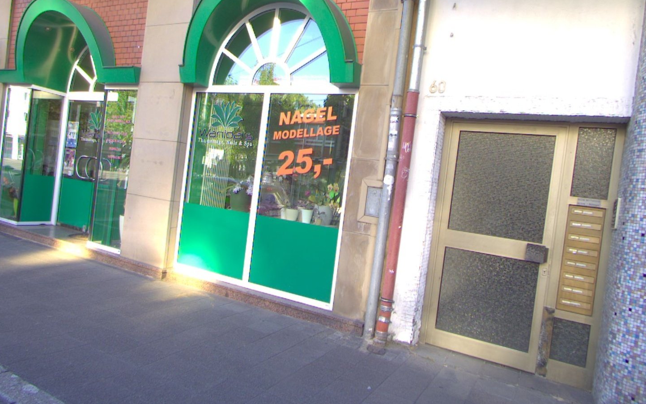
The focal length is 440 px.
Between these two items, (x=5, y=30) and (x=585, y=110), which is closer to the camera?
(x=585, y=110)

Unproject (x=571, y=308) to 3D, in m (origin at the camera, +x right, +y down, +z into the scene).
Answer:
(2.16, 0.89, 3.86)

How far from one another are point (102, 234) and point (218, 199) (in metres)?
1.80

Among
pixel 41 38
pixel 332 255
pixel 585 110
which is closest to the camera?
pixel 585 110

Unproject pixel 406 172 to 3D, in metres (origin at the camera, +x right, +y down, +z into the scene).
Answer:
(0.79, -0.27, 4.18)

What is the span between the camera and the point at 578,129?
12.8 ft

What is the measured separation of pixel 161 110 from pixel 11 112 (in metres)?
3.64

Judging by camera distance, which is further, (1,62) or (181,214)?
(1,62)

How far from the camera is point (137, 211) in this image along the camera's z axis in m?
5.82

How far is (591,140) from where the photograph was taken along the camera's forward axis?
151 inches

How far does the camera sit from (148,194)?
5.72 meters

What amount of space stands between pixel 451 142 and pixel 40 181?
683 centimetres

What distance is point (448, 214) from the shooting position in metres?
4.39

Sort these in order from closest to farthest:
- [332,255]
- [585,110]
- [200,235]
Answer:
[585,110], [332,255], [200,235]

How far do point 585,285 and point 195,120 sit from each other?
4650 millimetres

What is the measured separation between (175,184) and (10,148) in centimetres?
421

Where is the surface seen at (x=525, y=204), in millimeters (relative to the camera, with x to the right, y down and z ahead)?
(1869, 21, 4082)

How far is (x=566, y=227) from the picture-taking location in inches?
153

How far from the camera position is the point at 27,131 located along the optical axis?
23.4 feet

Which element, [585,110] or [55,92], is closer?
[585,110]

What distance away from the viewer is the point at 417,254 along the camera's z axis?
168 inches

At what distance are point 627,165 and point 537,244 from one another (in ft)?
3.07

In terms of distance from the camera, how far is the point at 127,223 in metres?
5.91
